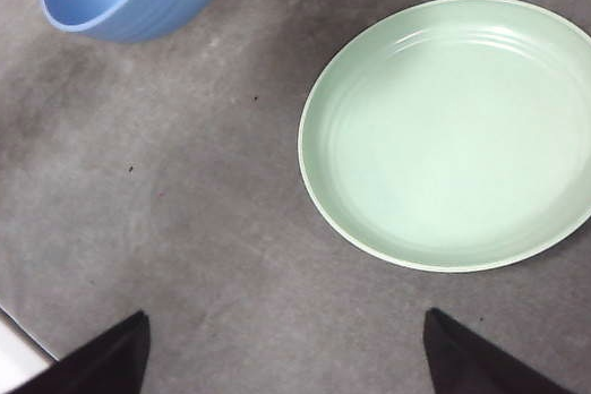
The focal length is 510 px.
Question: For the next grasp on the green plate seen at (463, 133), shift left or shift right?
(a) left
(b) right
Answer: (b) right

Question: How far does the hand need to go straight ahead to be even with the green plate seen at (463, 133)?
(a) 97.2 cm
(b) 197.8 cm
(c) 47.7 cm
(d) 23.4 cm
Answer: (d) 23.4 cm

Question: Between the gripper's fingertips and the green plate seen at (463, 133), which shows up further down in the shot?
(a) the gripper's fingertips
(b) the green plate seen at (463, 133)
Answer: (a) the gripper's fingertips

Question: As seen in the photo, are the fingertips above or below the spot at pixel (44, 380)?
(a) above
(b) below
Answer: (a) above

